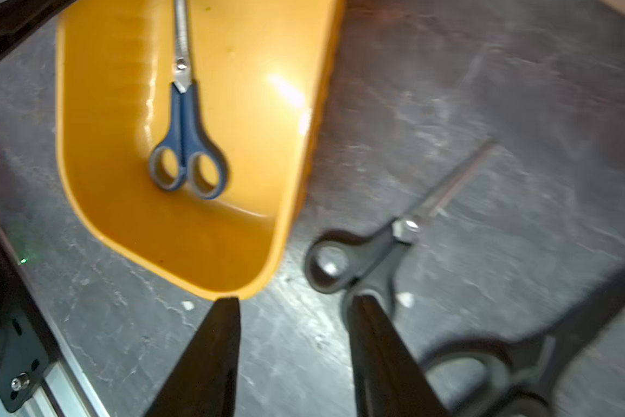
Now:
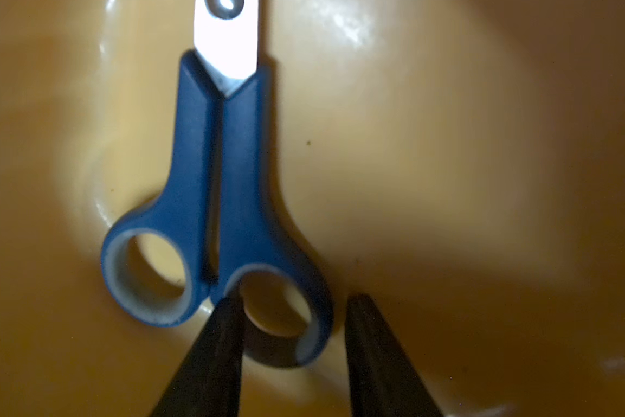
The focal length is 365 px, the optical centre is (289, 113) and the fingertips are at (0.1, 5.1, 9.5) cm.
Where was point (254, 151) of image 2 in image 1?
[193, 111]
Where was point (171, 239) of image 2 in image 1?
[171, 149]
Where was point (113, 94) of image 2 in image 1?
[154, 102]
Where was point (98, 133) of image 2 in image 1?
[151, 111]
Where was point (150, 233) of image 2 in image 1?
[165, 149]
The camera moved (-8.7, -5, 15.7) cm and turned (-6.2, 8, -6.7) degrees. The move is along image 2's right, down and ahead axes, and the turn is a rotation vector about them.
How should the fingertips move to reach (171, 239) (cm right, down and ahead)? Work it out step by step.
In image 1: (171, 149)
Lens distortion: small
Corrected for the turn = (171, 149) rotated by (6.2, -8, 6.7) degrees = (111, 92)
Shift in y = 92 - 239 = -147 px
Pixels from centre = 92 - 113 = -21 px
Depth = (focal length * move down - pixels from centre * move ahead) / shift = (365 * (-5) - (-21) * 15.7) / (-147) = (-1825 - (-329.7)) / (-147) = -1495.3 / (-147) = 10.2 cm
Right of the camera ~ -3.3 cm
Down from the camera ~ 3.2 cm
From the fingertips = (right, down, depth) - fingertips = (-3.3, 3.2, 10.2) - (0.1, 5.1, 9.5) = (-3.4, -1.9, 0.7) cm
Is that point where the fingertips would close? maybe
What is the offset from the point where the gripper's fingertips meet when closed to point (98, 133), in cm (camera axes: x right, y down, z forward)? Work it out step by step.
In image 1: (151, 111)
Lens distortion: small
Corrected for the turn = (151, 111) rotated by (6.2, -8, 6.7) degrees = (91, 49)
Shift in y = 49 - 133 = -84 px
Pixels from centre = 49 - 113 = -64 px
Depth = (focal length * move down - pixels from centre * move ahead) / shift = (365 * (-5) - (-64) * 15.7) / (-84) = (-1825 - (-1004.8)) / (-84) = -820.2 / (-84) = 9.8 cm
Right of the camera = (x - centre x) * depth / focal length = (98 - 289) * 9.8 / 365 = -5.1 cm
Down from the camera = (y - centre y) * depth / focal length = (133 - 113) * 9.8 / 365 = 0.5 cm
From the fingertips = (right, down, depth) - fingertips = (-5.1, 0.5, 9.8) - (0.1, 5.1, 9.5) = (-5.2, -4.6, 0.3) cm
Is that point where the fingertips would close? no
